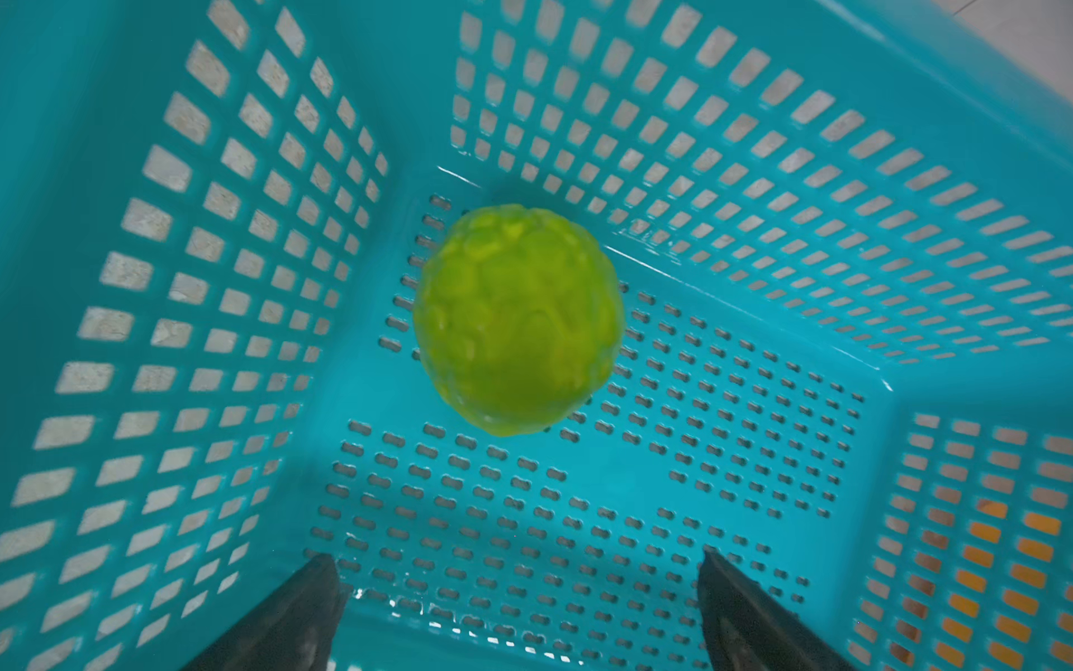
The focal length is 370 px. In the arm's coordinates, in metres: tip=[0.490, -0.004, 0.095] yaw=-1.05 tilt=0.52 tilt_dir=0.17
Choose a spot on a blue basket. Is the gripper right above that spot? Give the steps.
Blue basket: pixel (755, 273)
Where the gripper would land: (489, 477)
Gap right in the image ~ 0.115 m
Gap up in the image ~ 0.085 m
Image right, in the arm's axes = (cos(yaw), sin(yaw)) = (cos(-1.05), sin(-1.05)) = (0.498, -0.867)
Image up, in the arm's axes = (-sin(yaw), cos(yaw)) = (0.867, 0.498)
Move = gap right * image right + gap up * image up = 0.115 * (0.498, -0.867) + 0.085 * (0.867, 0.498) = (0.131, -0.057) m
Goal = tip + move = (0.490, -0.004) + (0.131, -0.057) = (0.621, -0.061) m
Distance to move = sqrt(0.131**2 + (-0.057)**2) = 0.143 m
Lined up (within 0.02 m)? 0.143 >= 0.02, so no
